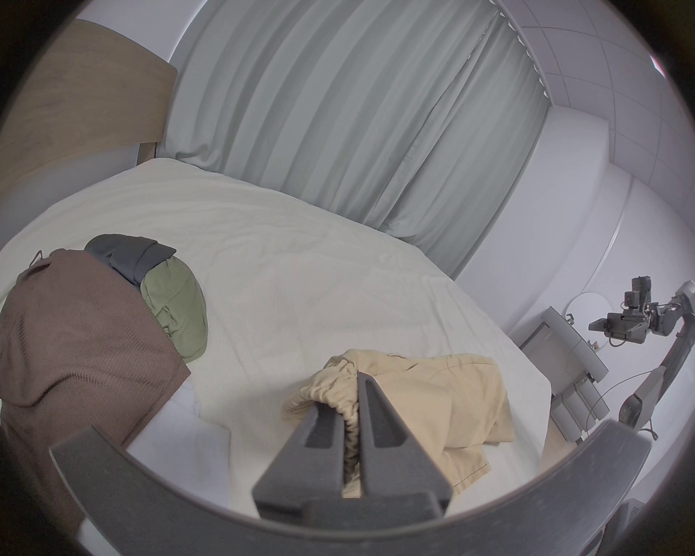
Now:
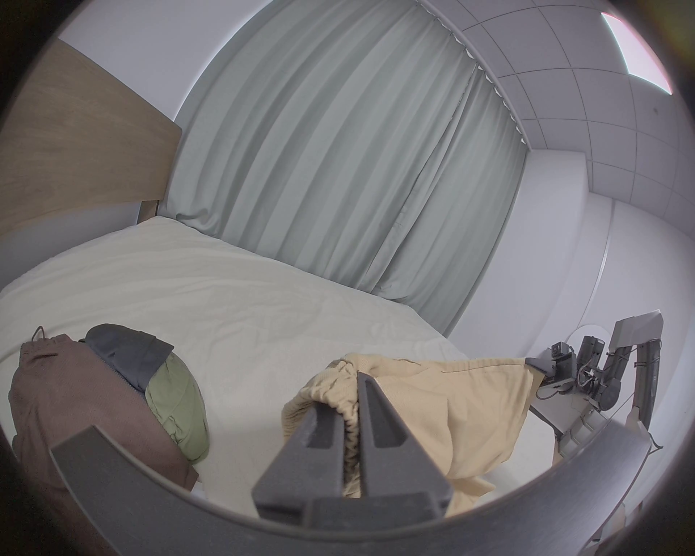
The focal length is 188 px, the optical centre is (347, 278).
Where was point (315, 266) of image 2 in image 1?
[321, 198]
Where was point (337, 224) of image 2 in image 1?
[345, 155]
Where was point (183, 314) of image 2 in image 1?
[187, 229]
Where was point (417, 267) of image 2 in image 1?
[427, 206]
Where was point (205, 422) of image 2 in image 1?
[204, 317]
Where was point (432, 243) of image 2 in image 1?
[443, 182]
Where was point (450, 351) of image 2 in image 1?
[456, 290]
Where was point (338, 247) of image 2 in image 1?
[345, 179]
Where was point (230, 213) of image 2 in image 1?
[231, 147]
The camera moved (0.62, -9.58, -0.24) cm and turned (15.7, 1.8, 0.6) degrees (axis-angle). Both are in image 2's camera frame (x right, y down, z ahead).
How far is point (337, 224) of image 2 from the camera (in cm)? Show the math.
Same point in image 1: (345, 155)
Lens distortion: too large to triangulate
Depth by eye ≈ 116.9 cm
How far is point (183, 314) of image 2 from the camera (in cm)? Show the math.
Same point in image 1: (187, 229)
Lens distortion: too large to triangulate
Depth by eye ≈ 34.0 cm
